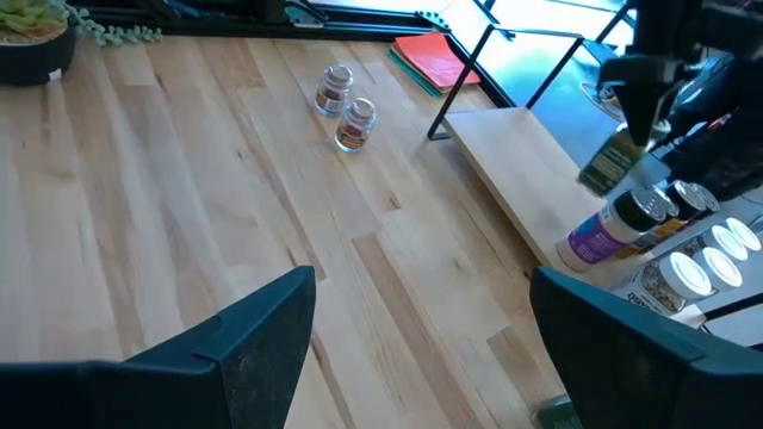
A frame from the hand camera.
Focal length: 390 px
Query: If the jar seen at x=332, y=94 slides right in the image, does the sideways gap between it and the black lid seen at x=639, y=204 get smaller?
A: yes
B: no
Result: A
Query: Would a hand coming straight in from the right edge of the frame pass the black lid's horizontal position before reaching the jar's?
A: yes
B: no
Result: A
